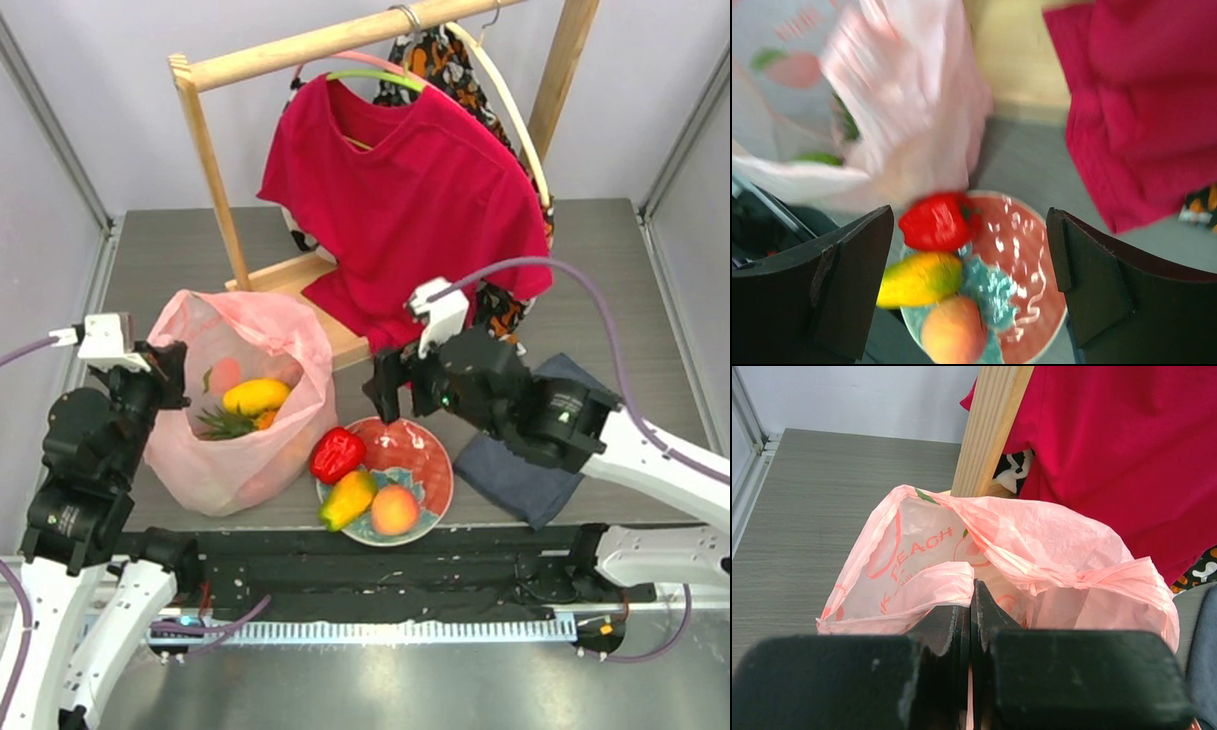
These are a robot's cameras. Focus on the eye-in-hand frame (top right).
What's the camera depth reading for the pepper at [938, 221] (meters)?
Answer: 0.335 metres
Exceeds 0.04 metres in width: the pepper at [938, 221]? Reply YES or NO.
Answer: YES
